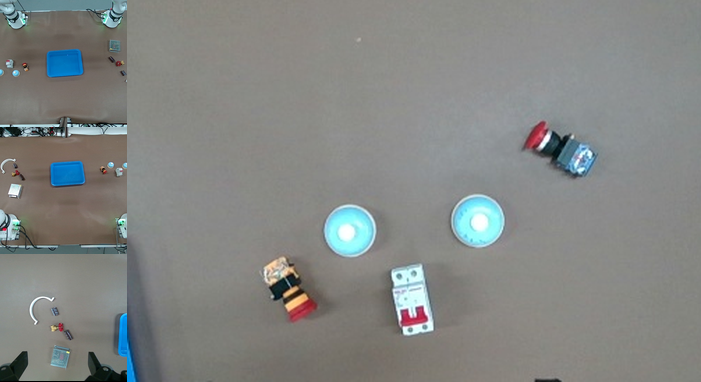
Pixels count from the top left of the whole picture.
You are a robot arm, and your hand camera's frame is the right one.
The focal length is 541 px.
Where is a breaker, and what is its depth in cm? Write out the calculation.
Location: (410, 298)
Edge pixels: (404, 266), (417, 333)
Span in the image = √((417 − 404)² + (333 − 266)²) = 68 px
Physical span ≈ 7.8 cm
Distance from the camera = focal length × physical span ÷ span in the image = 541 × 7.8 ÷ 68 = 62.1 cm
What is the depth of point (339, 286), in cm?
68.0
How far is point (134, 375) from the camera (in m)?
0.666
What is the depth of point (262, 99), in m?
0.684
